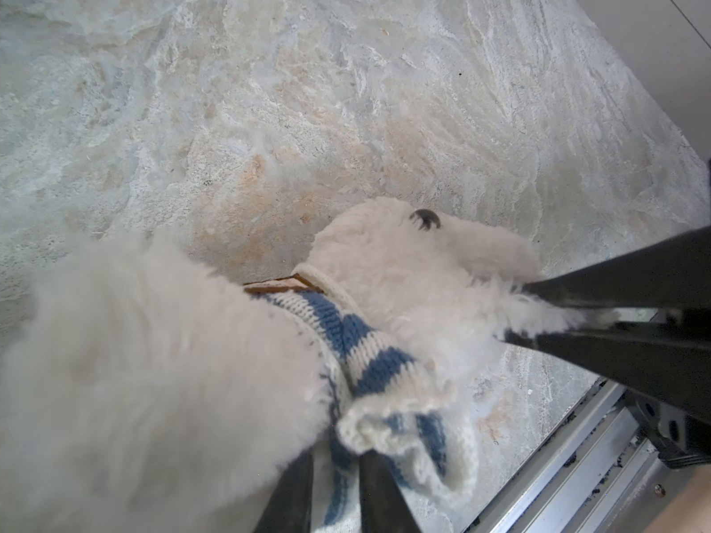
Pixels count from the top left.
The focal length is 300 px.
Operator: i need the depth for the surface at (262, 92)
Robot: Approximately 28.2 cm.
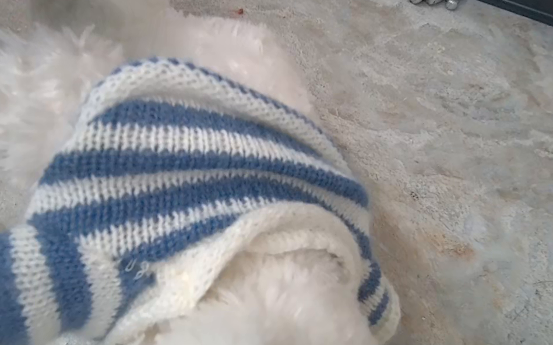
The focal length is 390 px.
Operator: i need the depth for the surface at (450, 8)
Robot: Approximately 41.4 cm.
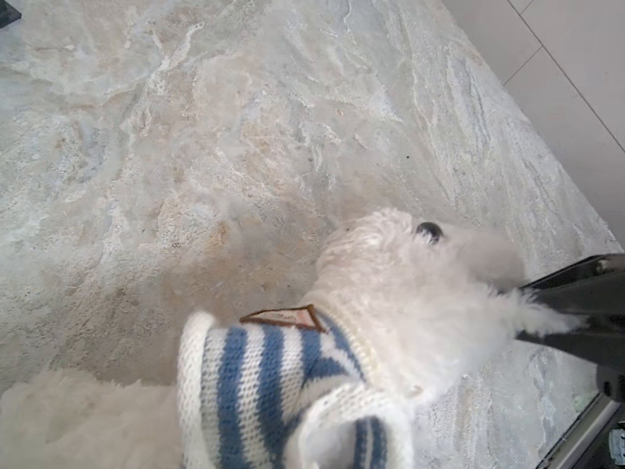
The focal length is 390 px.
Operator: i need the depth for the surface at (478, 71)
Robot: Approximately 67.6 cm.
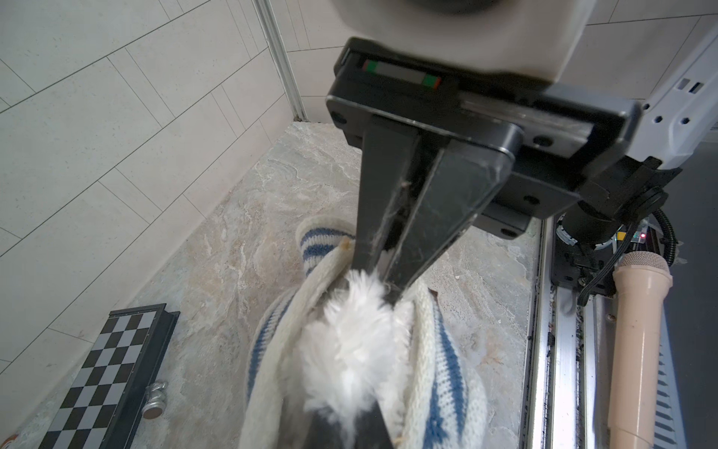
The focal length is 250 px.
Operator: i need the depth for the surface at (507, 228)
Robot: Approximately 11.9 cm.
